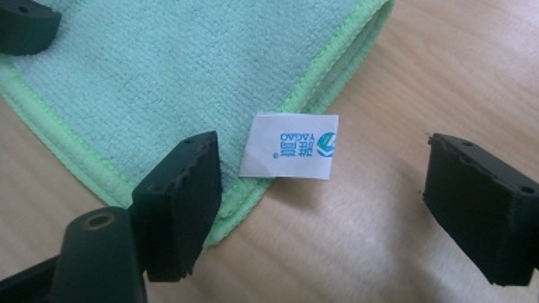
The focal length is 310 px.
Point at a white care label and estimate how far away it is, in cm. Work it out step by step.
Pixel: (289, 145)
Opposite edges: (247, 144), (334, 147)
Size in pixels = √((334 − 247)² + (147 − 144)²) = 87 px
True size ≈ 2.6 cm
Distance = focal length × true size ÷ size in pixels = 310 × 2.6 ÷ 87 = 9.3 cm
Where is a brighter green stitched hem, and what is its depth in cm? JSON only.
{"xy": [91, 169], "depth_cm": 10.5}
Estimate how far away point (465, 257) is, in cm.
10.0
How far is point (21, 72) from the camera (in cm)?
12.4
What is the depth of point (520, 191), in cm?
6.2
